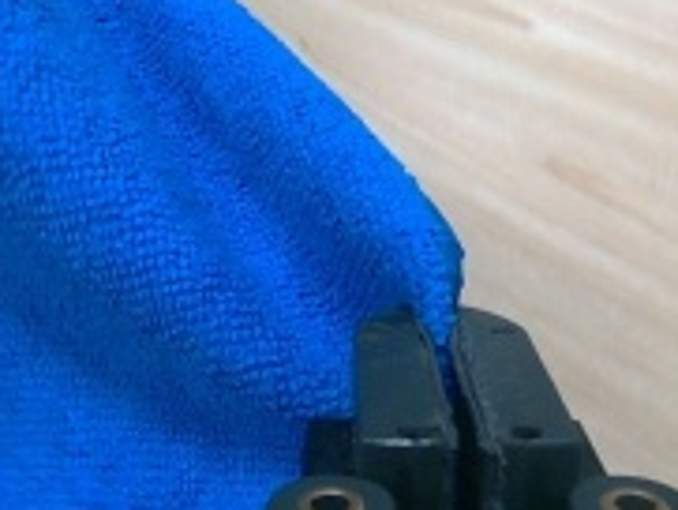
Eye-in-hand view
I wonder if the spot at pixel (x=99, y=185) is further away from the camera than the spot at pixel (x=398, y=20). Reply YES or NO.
NO
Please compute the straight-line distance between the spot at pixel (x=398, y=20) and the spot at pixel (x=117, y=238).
About 17.7 cm
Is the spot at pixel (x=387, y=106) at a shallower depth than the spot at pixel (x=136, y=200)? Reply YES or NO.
NO
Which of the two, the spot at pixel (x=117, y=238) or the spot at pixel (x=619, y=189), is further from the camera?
The spot at pixel (x=619, y=189)
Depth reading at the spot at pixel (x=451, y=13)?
About 27.8 cm
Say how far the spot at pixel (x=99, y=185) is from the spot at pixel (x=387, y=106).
About 13.2 cm
